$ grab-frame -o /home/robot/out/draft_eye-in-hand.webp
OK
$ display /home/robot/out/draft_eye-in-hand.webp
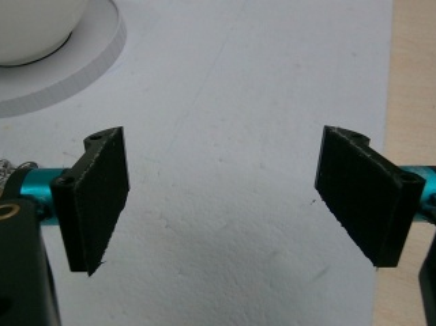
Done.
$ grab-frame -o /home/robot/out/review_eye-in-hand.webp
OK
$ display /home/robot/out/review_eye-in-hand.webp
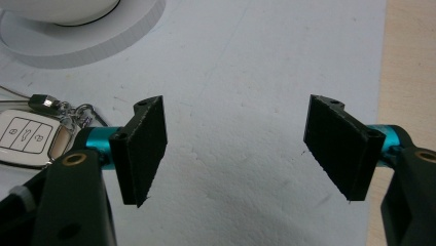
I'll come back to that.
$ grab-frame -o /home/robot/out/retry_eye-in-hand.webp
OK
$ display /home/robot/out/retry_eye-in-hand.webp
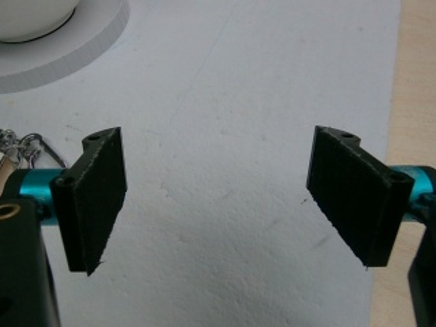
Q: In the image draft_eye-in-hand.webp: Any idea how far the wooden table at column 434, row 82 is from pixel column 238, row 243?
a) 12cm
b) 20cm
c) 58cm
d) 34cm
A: b
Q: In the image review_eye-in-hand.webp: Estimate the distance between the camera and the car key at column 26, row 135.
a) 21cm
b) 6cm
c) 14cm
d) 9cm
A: c
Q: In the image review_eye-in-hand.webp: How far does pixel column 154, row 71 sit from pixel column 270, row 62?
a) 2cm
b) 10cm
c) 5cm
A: b
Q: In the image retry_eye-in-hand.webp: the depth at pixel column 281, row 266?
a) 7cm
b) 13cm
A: b
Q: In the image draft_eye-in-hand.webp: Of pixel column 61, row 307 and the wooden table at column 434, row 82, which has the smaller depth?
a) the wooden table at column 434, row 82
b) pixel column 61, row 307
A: b
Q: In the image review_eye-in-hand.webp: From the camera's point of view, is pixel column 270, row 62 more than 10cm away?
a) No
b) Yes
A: b
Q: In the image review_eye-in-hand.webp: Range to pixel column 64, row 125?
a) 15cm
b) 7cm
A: a
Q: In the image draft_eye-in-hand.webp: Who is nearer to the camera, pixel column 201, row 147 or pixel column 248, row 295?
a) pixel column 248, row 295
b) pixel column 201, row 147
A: a
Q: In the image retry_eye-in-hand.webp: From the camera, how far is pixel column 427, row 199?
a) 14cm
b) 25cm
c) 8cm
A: c
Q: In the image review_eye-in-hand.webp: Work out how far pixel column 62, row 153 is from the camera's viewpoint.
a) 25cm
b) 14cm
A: b
